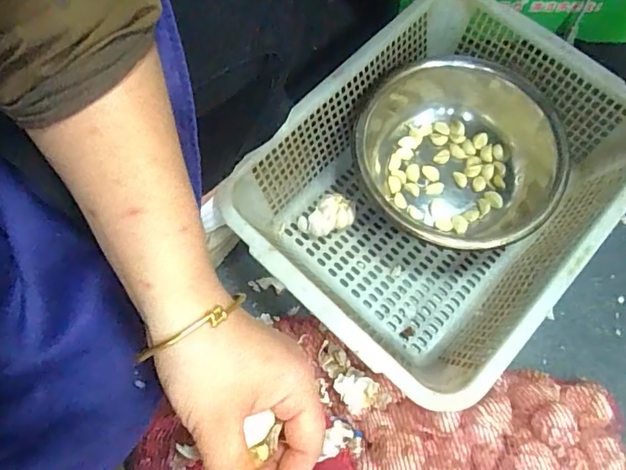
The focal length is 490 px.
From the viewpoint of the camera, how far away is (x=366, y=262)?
68.9 cm

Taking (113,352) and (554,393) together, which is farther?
(554,393)

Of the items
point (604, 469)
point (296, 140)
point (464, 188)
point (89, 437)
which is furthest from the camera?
point (464, 188)

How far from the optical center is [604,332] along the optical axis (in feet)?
2.116

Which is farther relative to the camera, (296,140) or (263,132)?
(296,140)

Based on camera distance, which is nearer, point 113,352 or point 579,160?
point 113,352

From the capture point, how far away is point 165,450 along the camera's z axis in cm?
59.6

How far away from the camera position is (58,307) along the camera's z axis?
0.404 meters

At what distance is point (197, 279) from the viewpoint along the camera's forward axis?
0.874 ft

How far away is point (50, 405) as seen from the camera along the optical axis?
1.218 feet

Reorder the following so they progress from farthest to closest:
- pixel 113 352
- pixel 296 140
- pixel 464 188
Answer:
1. pixel 464 188
2. pixel 296 140
3. pixel 113 352

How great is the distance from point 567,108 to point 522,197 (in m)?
0.135

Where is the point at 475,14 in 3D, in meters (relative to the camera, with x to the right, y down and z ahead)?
(0.229, -0.312, 0.681)

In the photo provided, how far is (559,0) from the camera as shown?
2.312 ft

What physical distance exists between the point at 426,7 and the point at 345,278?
0.391 meters

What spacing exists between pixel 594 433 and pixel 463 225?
0.954 feet

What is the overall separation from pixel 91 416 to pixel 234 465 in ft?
0.543

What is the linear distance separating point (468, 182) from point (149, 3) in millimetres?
555

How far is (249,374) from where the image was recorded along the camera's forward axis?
0.865 ft

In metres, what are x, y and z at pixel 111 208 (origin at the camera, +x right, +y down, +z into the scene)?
(-0.106, -0.014, 0.263)

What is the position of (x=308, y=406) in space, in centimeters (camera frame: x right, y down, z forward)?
(-0.2, 9.4, 27.5)

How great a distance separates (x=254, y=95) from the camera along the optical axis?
0.527 m

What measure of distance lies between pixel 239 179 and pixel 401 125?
281mm
